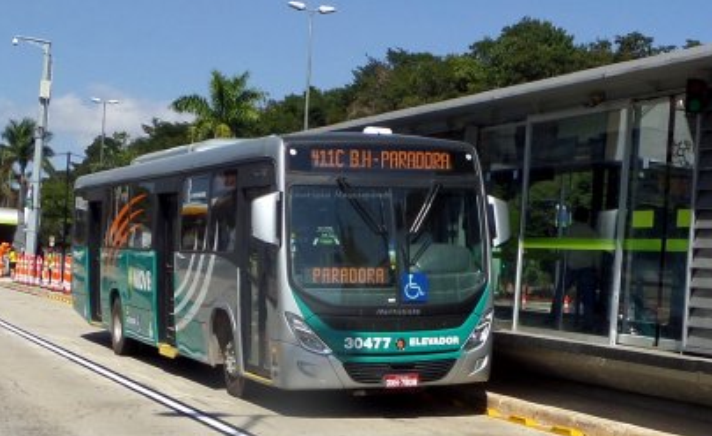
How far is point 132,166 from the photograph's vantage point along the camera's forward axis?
17.8m

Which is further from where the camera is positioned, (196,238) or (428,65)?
(428,65)

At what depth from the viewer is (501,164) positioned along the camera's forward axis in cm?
1360

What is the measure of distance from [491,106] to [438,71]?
48.6m

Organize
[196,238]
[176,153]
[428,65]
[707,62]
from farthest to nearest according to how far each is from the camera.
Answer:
[428,65] → [176,153] → [196,238] → [707,62]

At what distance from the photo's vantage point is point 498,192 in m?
13.6

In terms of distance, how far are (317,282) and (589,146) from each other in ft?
11.0

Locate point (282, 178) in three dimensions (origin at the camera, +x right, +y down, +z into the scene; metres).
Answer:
(-0.79, -0.42, 11.63)

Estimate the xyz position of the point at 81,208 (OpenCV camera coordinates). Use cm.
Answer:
(-519, -18, 2050)

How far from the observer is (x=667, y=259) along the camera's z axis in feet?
36.3

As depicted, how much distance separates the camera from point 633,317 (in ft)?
37.2

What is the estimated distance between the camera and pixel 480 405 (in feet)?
42.7

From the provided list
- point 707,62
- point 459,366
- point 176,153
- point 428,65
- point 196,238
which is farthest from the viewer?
point 428,65

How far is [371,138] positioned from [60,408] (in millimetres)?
4568

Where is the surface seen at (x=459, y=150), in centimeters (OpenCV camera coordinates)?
(116, -76, 1226)

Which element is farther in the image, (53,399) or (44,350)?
(44,350)

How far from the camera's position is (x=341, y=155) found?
11808 millimetres

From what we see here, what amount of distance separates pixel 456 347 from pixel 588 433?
1.60 metres

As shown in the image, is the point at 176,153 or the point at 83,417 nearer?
the point at 83,417

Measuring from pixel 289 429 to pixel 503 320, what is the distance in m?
3.51

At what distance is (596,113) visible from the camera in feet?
39.1

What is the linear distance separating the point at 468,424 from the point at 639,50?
53.9 metres

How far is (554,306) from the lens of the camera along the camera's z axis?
40.9 ft
